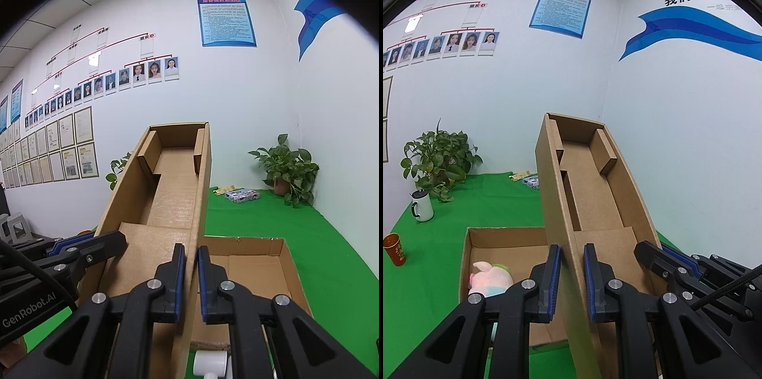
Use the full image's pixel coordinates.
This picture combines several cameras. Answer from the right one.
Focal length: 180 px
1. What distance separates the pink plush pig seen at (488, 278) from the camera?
381 millimetres.
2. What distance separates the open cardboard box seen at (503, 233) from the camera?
594 millimetres.
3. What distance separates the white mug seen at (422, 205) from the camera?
618 millimetres.
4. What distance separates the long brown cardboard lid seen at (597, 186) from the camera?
208 millimetres.
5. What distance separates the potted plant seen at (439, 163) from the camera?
857 millimetres.
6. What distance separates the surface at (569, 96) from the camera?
1301 millimetres.
